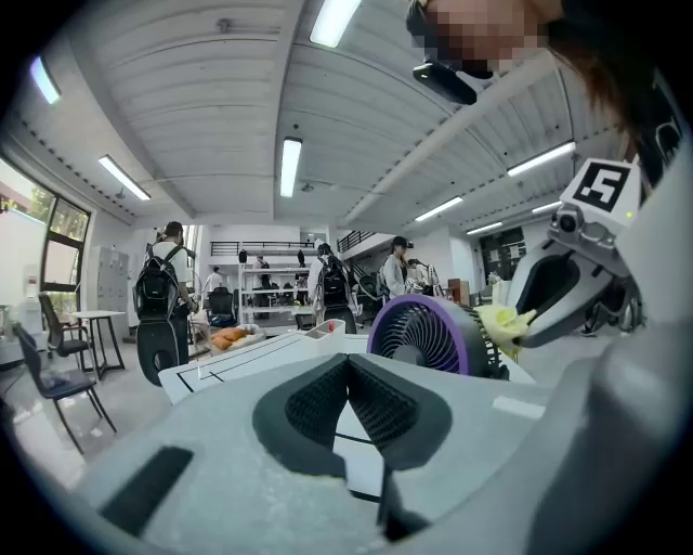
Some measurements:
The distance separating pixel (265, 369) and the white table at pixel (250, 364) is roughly 0.06 metres.
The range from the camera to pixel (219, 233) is 5.19 metres.
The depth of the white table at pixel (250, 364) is 0.38 metres.
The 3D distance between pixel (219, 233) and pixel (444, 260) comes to 7.88 metres.
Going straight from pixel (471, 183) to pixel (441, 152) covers 1.31 metres.
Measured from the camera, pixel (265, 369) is 0.37 metres away.
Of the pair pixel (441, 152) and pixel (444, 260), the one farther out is pixel (444, 260).
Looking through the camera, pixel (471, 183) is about 2.66 metres away.
